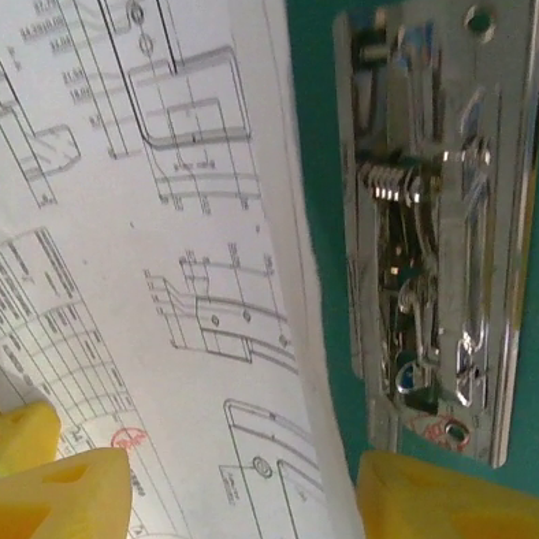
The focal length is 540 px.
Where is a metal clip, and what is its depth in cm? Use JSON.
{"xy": [441, 71], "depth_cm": 9.5}
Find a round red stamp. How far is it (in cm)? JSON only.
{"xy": [127, 438], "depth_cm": 22.0}
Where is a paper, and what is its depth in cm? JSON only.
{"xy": [77, 201], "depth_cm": 17.1}
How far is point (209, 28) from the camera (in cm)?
12.4
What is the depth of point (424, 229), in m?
0.110
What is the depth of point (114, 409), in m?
0.213
